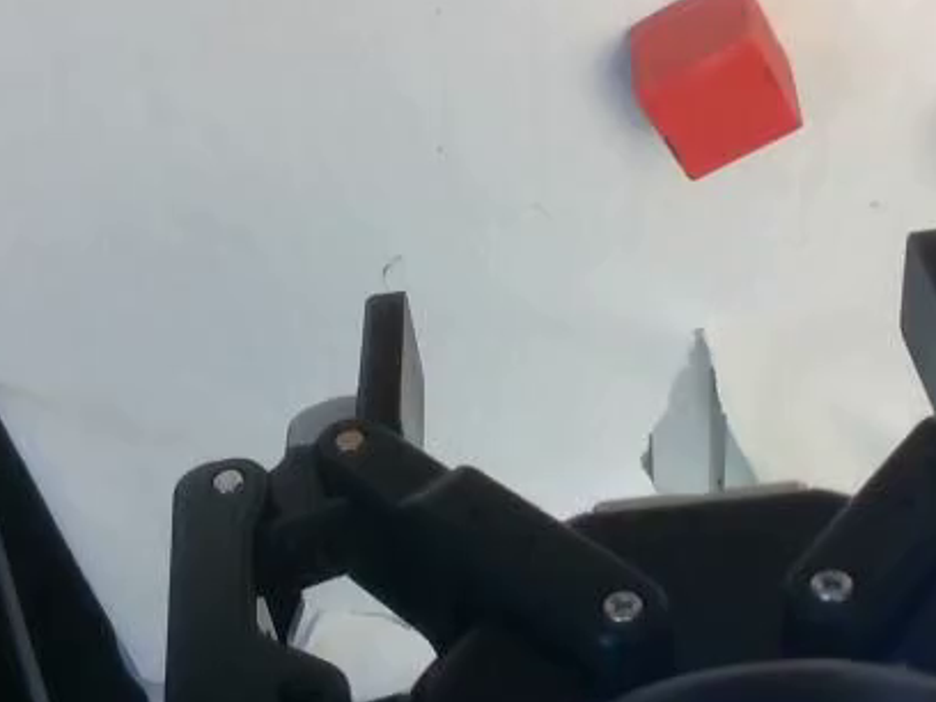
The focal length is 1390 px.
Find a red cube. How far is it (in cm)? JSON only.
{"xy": [710, 67], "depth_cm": 52.4}
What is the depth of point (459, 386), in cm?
72.5
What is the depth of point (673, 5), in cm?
55.6
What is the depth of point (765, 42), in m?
0.532
